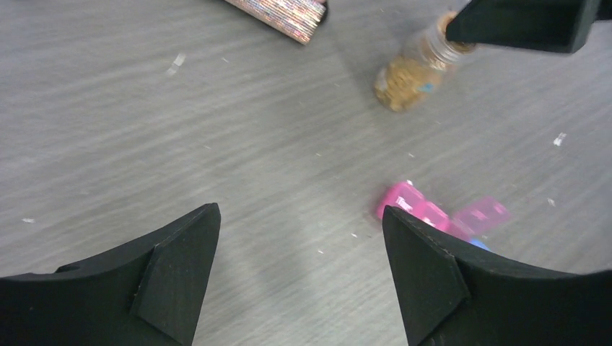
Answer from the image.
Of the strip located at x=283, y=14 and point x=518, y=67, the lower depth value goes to the strip located at x=283, y=14.
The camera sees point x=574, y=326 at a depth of 2in.
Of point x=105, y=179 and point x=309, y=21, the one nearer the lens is point x=105, y=179.
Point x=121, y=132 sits 9in from the camera.
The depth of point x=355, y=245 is 11in.
